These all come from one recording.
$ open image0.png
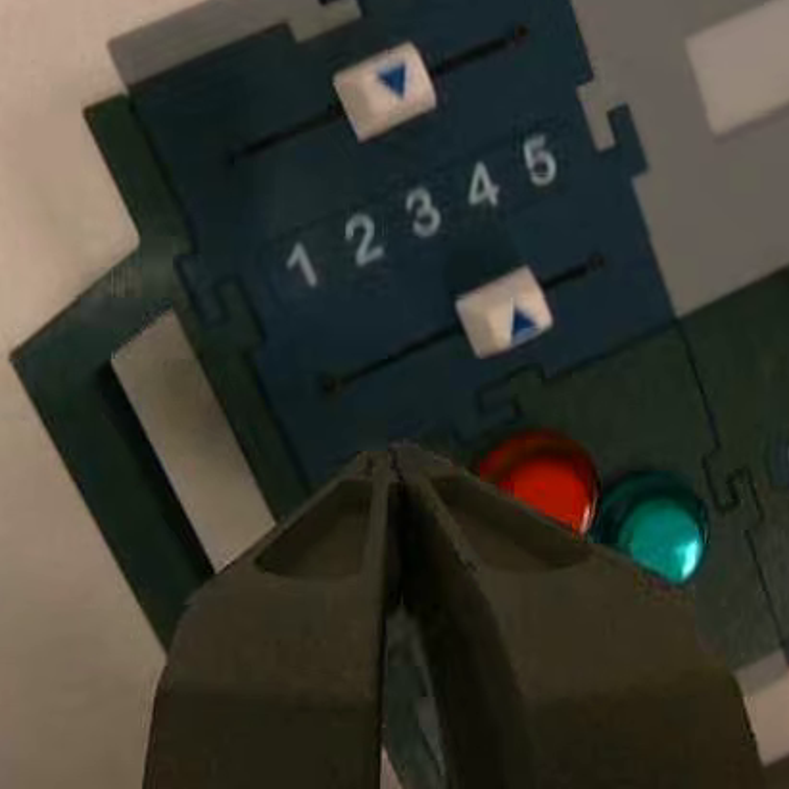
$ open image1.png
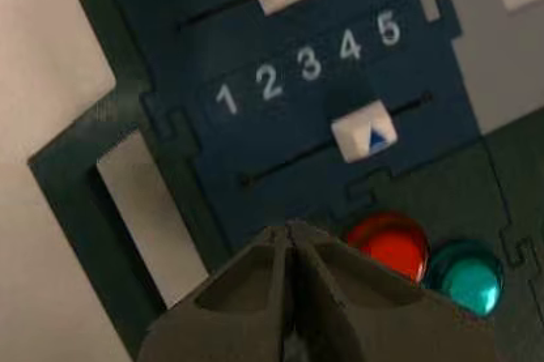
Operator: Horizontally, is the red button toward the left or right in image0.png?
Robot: Right.
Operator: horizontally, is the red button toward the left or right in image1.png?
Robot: Right.
